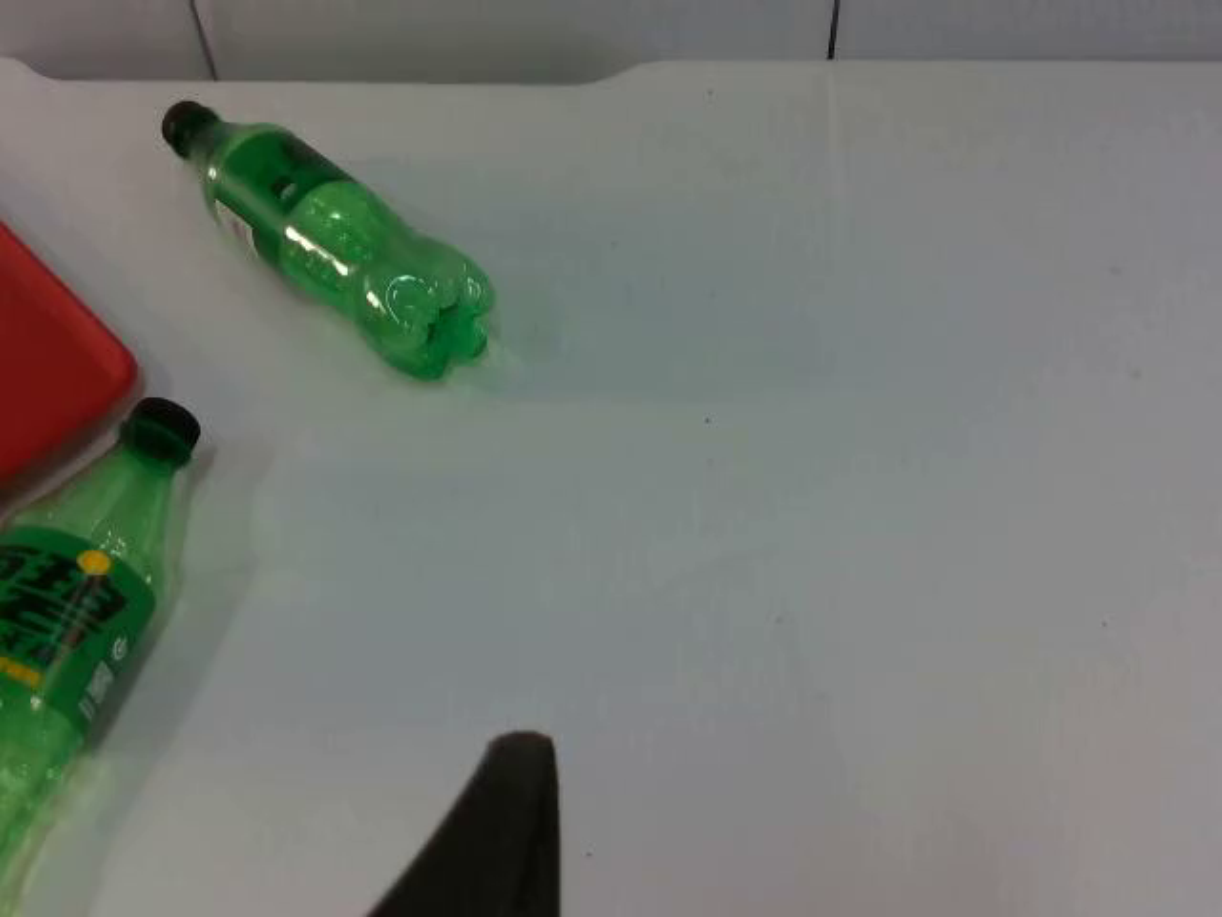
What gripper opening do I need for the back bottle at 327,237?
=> About 5.8 centimetres.
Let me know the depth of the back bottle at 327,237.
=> About 54.2 centimetres.
